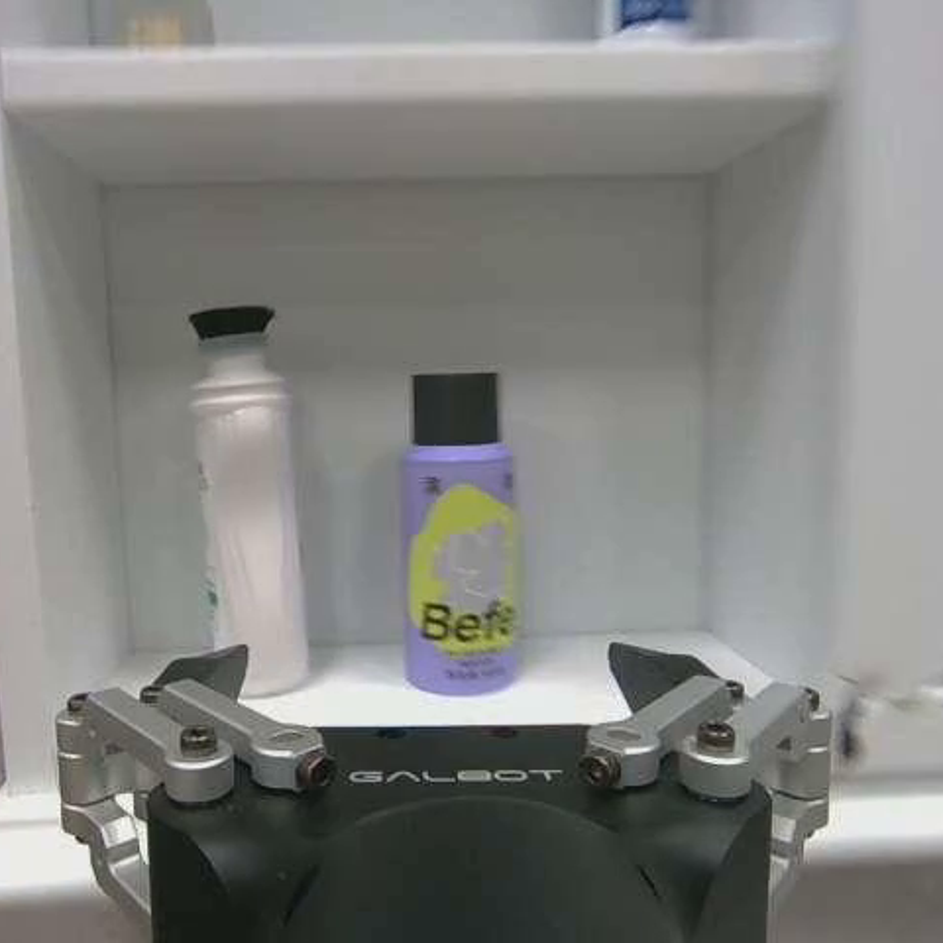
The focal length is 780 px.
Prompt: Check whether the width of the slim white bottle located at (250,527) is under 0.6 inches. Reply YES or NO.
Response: NO

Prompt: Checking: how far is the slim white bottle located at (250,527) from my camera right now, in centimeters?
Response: That's 28.9 centimeters.

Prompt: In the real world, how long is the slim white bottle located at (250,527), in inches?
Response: I'd say 5.7 inches.

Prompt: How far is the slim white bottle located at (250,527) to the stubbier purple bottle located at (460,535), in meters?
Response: Just about 0.078 meters.

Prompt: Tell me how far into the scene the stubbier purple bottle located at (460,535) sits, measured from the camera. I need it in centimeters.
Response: The depth is 28.6 centimeters.

